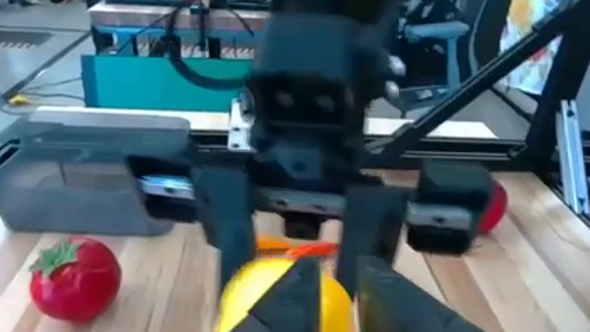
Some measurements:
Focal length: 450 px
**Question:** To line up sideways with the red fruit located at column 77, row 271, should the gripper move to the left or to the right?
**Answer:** left

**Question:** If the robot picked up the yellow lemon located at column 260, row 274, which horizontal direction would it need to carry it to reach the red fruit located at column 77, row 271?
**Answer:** left

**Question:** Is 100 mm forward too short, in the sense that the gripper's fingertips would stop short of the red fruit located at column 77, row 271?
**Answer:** yes

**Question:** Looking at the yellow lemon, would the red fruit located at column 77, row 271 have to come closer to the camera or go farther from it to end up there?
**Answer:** closer

